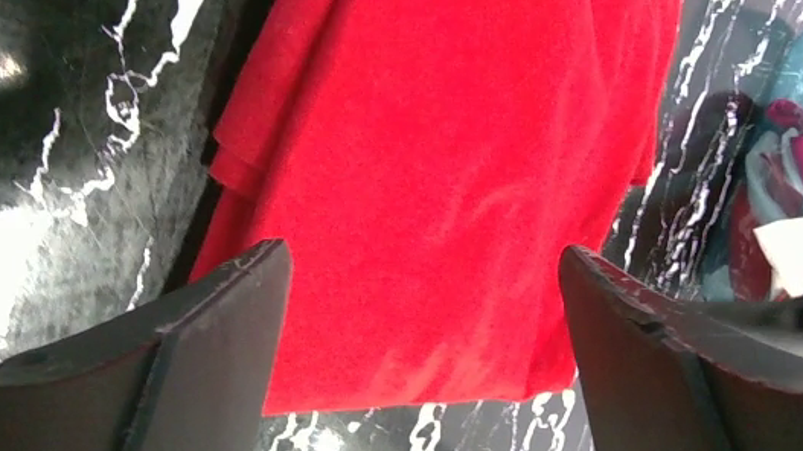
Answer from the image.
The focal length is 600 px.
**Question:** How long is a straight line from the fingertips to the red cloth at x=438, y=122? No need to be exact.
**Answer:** 3 in.

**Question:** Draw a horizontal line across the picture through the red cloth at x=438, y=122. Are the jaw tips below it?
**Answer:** Yes.

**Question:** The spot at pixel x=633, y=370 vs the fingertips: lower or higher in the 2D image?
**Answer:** Lower.

